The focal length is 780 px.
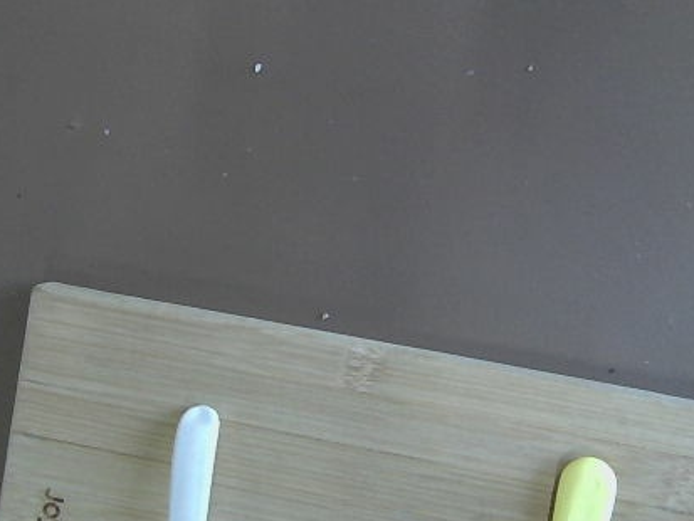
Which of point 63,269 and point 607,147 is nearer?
point 607,147

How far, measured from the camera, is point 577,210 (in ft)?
1.064

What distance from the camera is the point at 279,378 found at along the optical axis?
321mm

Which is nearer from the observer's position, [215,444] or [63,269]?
[215,444]

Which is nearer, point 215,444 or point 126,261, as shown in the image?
point 215,444

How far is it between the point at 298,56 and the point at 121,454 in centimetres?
18.4

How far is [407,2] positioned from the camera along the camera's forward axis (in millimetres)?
324

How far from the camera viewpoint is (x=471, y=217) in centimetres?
32.8

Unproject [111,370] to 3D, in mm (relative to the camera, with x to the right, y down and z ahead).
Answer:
(-99, 46, 325)

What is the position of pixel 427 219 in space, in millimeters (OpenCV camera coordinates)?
(34, -17, 329)

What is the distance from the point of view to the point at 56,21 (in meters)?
0.335

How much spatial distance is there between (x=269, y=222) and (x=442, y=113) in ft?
0.285

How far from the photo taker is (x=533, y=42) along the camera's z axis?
0.321 metres

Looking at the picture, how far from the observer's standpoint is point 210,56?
0.331m

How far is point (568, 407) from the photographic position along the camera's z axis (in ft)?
1.027

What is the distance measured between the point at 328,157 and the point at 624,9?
135mm

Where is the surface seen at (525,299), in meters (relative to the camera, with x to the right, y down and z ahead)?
(0.075, 0.016, 0.328)

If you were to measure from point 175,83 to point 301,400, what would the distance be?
0.479 feet

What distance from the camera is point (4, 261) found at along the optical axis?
1.130ft

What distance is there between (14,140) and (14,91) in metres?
0.022

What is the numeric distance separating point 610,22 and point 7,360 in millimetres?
298
